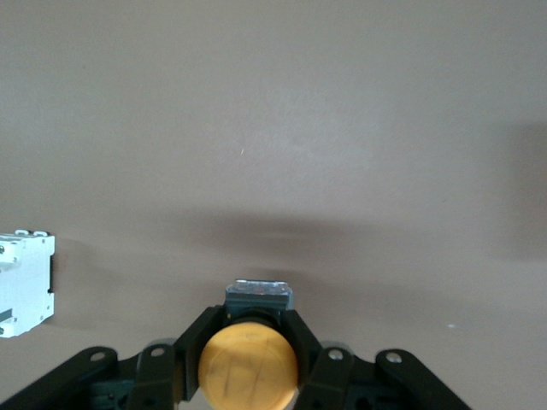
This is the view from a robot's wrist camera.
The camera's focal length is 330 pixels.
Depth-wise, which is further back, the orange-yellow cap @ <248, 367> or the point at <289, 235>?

point at <289, 235>

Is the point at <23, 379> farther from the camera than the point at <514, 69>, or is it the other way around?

point at <23, 379>

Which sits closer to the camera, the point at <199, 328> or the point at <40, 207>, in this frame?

point at <199, 328>

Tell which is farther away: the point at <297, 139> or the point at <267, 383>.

point at <297, 139>

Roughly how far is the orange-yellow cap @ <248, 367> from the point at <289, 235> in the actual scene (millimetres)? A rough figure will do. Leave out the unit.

163

